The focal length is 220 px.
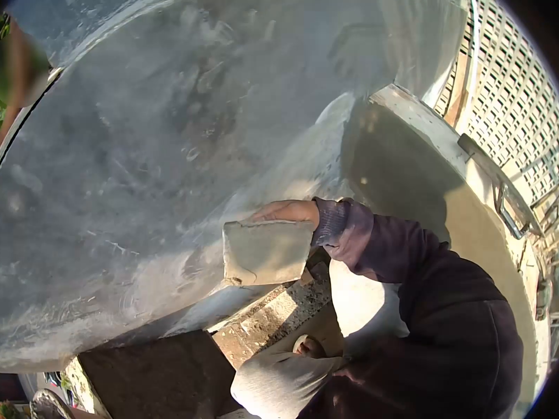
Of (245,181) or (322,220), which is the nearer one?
(322,220)

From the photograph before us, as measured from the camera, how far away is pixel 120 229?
0.647 ft

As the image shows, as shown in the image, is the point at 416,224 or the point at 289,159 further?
the point at 289,159

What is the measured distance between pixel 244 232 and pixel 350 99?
13.46 inches

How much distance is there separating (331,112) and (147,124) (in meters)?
0.317

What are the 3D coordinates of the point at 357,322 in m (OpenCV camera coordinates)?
(0.160, 0.217, 0.361)

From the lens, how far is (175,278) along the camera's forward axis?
1.270 ft

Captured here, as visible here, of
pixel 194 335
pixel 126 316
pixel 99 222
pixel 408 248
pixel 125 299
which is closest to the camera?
pixel 99 222

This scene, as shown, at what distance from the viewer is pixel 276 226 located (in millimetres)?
236

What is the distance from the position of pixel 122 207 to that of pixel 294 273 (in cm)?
22.0

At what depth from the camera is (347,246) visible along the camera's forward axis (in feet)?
0.955

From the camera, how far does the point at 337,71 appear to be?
282 mm

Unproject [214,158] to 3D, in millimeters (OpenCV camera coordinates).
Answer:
(-76, -62, 242)

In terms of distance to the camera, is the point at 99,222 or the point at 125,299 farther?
the point at 125,299

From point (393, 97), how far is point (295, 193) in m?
0.352

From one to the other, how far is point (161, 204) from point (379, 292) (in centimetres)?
37.0

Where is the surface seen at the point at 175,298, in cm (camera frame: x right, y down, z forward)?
(-25.0, 21.6, 44.7)

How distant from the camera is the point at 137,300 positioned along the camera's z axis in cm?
32.8

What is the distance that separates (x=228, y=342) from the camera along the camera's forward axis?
5.903ft

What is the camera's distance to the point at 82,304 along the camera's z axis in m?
0.205

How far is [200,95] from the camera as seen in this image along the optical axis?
167 mm

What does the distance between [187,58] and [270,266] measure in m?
0.233

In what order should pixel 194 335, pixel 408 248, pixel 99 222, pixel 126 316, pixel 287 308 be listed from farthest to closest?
pixel 287 308, pixel 194 335, pixel 126 316, pixel 408 248, pixel 99 222
